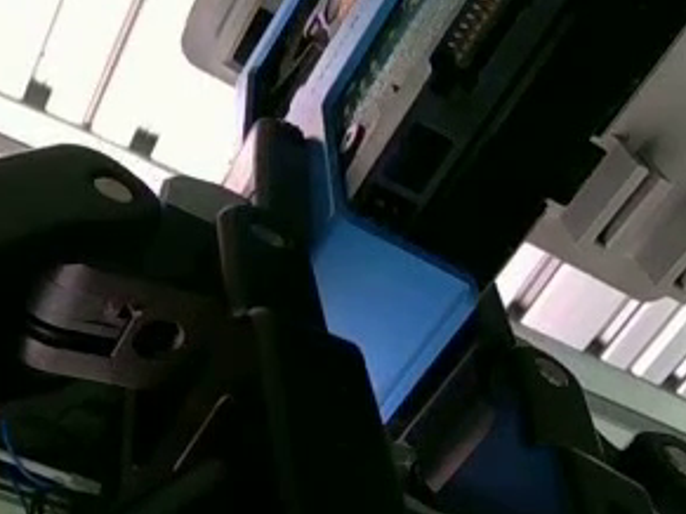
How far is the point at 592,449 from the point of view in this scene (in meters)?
0.11

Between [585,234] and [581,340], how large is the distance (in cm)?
7.0

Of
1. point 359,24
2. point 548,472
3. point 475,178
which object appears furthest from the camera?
point 359,24

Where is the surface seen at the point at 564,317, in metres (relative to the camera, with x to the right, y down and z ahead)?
(0.088, 0.024, 0.377)

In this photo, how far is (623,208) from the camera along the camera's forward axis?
1.077 ft

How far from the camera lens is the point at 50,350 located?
10.4cm

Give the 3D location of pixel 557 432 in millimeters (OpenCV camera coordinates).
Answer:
(25, 21, 111)

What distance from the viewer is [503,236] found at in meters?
0.13

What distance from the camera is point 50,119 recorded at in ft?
1.07

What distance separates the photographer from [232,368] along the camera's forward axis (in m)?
0.10

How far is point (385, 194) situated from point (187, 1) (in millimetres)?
204

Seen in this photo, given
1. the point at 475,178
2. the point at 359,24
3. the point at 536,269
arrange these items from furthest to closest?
the point at 536,269
the point at 359,24
the point at 475,178

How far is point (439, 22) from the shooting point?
12.8cm

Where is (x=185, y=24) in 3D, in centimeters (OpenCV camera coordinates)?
(-5.3, -7.7, 30.9)

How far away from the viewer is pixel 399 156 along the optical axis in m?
0.13

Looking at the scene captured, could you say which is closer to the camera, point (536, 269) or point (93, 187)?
point (93, 187)

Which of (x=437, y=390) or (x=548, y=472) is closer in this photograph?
(x=548, y=472)

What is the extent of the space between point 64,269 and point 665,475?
7.7cm

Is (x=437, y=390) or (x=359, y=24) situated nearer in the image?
(x=437, y=390)

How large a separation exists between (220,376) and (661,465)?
0.06m

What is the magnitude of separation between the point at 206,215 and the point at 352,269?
2.2 centimetres

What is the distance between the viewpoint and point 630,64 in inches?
4.52

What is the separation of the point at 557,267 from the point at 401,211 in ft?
0.82
